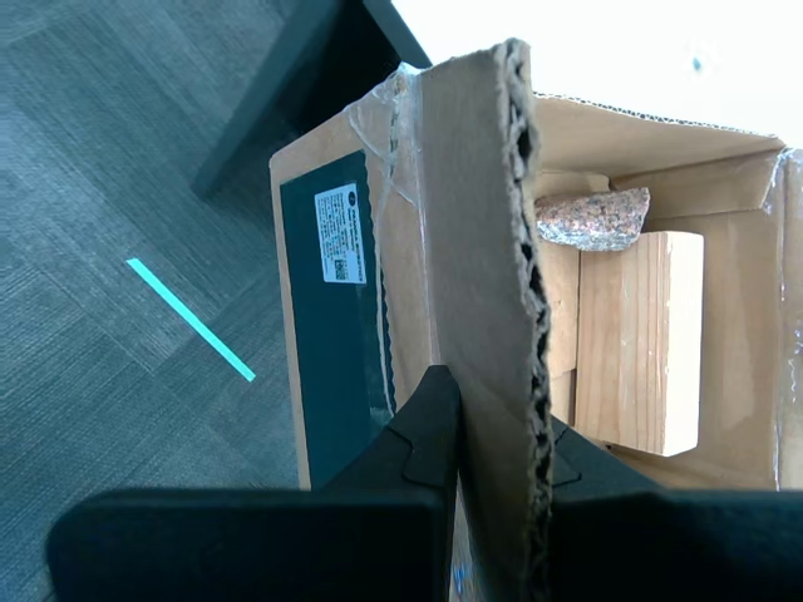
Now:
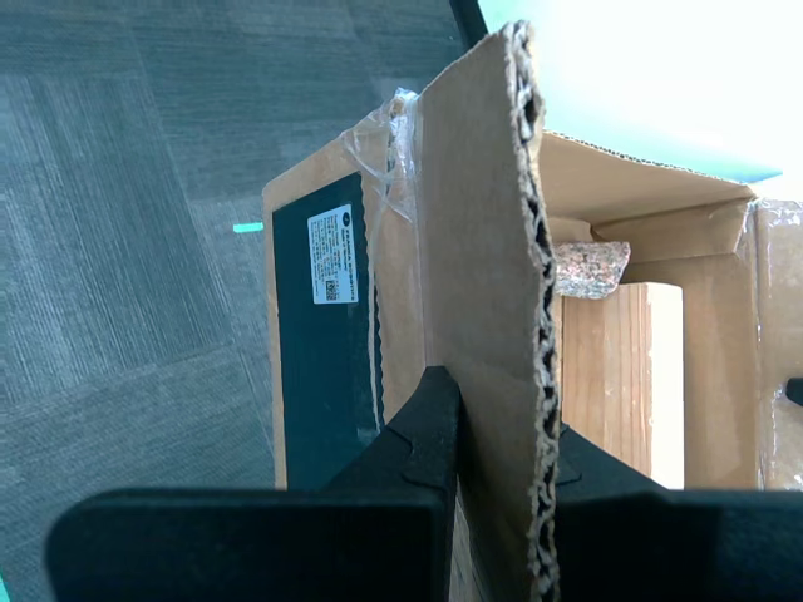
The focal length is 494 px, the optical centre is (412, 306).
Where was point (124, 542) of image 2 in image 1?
on the gripper
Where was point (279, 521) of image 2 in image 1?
on the gripper
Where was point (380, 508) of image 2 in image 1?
on the gripper
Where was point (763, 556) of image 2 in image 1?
on the gripper
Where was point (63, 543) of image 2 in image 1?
on the gripper
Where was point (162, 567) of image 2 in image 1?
on the gripper
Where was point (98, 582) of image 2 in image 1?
on the gripper
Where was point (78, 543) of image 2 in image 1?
on the gripper
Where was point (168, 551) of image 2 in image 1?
on the gripper
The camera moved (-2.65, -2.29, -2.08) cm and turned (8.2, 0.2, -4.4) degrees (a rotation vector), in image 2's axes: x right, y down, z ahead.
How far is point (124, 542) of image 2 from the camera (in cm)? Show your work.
In image 1: it moves with the camera, so can't triangulate
Estimated depth ≈ 3.4 cm
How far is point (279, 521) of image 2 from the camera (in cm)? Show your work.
In image 1: it moves with the camera, so can't triangulate
Estimated depth ≈ 3.3 cm
